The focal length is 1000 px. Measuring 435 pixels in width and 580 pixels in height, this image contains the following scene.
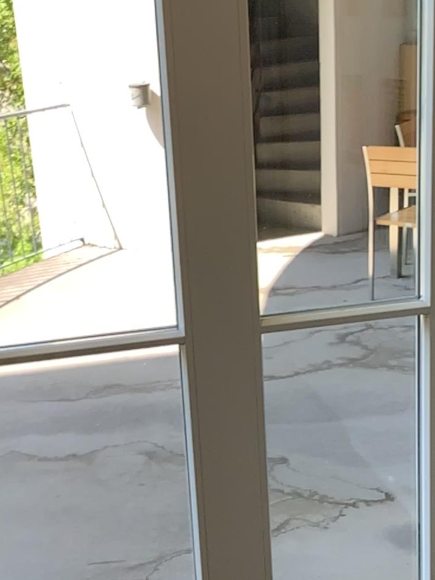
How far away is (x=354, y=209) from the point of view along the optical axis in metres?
3.63

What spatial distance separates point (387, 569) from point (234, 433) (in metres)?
0.97

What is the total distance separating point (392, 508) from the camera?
3.19 metres

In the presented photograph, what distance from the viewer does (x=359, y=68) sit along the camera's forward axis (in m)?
3.12

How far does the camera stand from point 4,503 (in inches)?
130

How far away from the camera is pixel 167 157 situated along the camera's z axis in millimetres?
1961

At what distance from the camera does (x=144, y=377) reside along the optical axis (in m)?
4.41

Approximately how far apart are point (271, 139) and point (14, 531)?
1.90 meters

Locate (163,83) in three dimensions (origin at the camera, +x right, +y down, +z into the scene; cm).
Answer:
(-10, -39, 192)

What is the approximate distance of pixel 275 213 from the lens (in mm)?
4216

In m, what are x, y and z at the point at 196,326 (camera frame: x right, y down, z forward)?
(-0.04, 0.07, 2.04)

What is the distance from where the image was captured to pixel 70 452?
3697 mm

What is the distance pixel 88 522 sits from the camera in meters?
3.17

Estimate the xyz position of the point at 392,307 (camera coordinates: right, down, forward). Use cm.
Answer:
(55, 6, 320)
